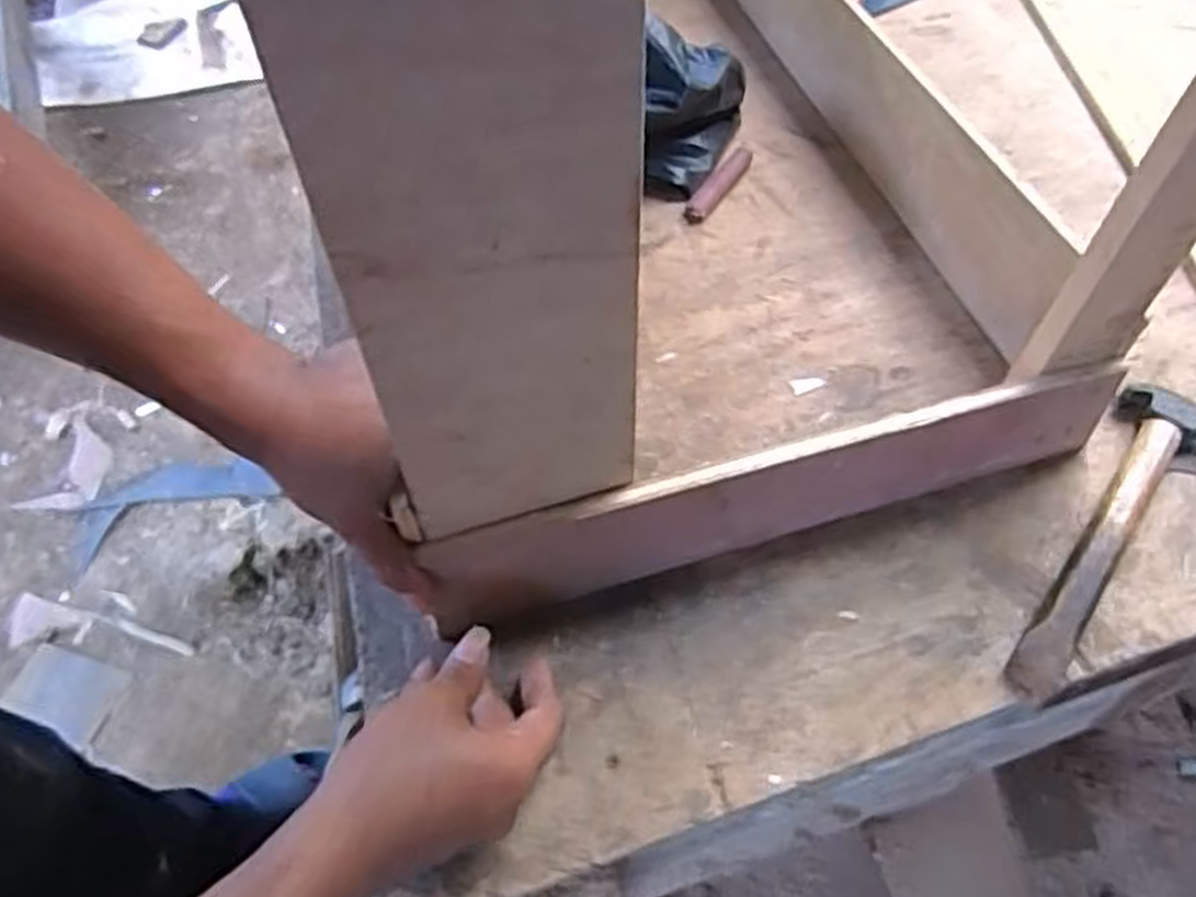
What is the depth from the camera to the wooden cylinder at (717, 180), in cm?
79.9
